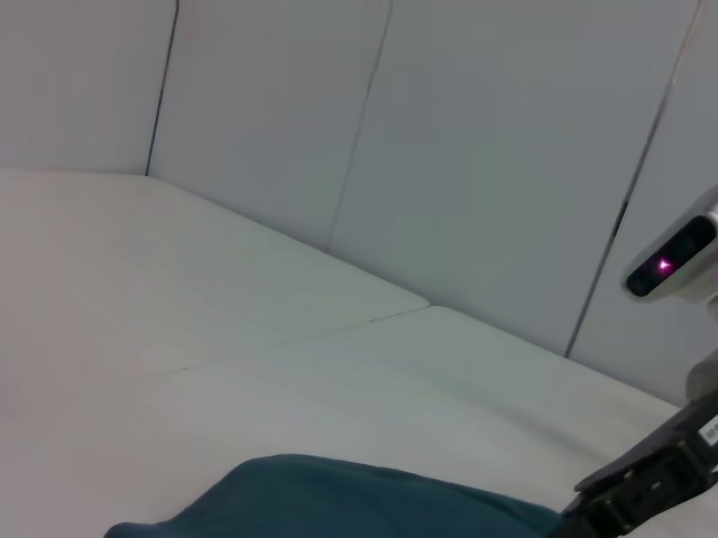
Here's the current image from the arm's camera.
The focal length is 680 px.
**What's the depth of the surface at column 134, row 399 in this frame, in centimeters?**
48.5

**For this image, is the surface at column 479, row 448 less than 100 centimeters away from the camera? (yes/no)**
yes

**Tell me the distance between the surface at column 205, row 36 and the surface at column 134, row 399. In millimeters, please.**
816

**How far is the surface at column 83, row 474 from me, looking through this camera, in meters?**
0.390

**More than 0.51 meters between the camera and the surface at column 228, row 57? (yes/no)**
yes

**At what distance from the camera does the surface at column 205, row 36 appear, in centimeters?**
113.7

